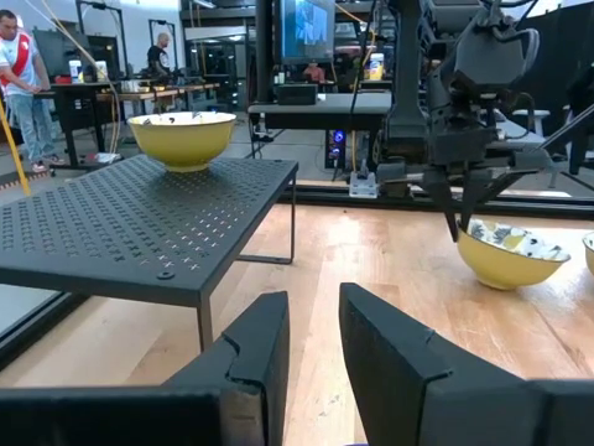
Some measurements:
> depth from camera for point column 280, row 219
A. 26 inches B. 16 inches
A.
> What's the spatial distance between point column 41, row 162 and point column 107, row 135?
A. 18 inches B. 28 inches C. 12 inches
B.
> Could you figure out which of point column 48, row 170 and point column 312, row 389 is farther away?
A. point column 48, row 170 B. point column 312, row 389
A.
